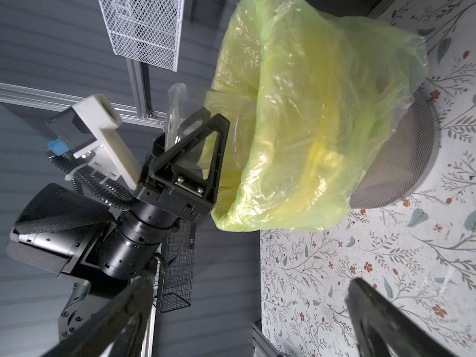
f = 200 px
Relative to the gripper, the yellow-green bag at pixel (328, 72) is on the right.
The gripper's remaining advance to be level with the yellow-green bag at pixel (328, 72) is 10.0 centimeters.
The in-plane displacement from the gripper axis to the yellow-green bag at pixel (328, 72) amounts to 5.5 centimeters right and 8.5 centimeters up.
